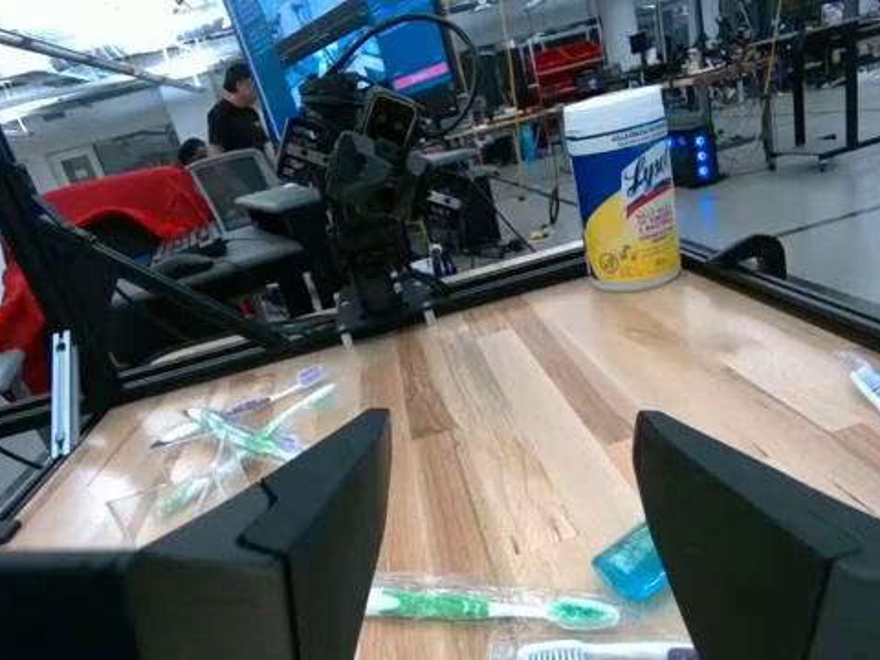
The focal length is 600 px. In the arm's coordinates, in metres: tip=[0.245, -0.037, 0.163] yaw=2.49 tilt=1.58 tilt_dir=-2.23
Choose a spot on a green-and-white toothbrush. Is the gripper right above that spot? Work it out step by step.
Green-and-white toothbrush: at (572, 613)
Where the gripper would land: below the image
Gap right in the image: about 0.007 m
Gap up in the image: about 0.132 m
Image right, in the arm's axes = (cos(yaw), sin(yaw)) = (cos(2.49), sin(2.49)) = (-0.795, 0.606)
Image up, in the arm's axes = (-sin(yaw), cos(yaw)) = (-0.606, -0.795)
Move = gap right * image right + gap up * image up = 0.007 * (-0.795, 0.606) + 0.132 * (-0.606, -0.795) = (-0.086, -0.101) m
New position = tip + move = (0.245, -0.037) + (-0.086, -0.101) = (0.159, -0.138) m
Distance to move = sqrt((-0.086)^2 + (-0.101)^2) = 0.133 m
Lined up (within 0.02 m)? 0.133 >= 0.02, so no
